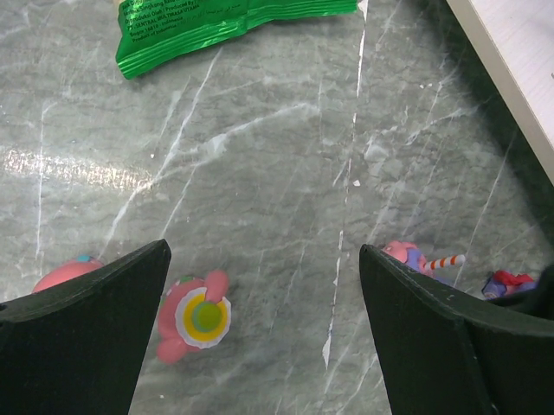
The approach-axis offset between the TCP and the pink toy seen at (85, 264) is 1.4 cm.
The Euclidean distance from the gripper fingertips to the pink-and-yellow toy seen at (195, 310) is 6.5 cm.
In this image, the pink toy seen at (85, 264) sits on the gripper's left.
